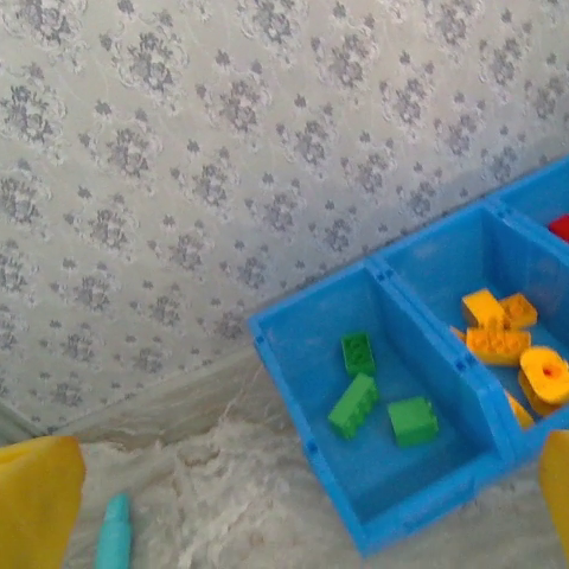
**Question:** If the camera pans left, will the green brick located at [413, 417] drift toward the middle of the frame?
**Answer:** no

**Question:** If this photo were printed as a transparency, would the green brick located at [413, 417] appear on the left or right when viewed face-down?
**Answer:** left

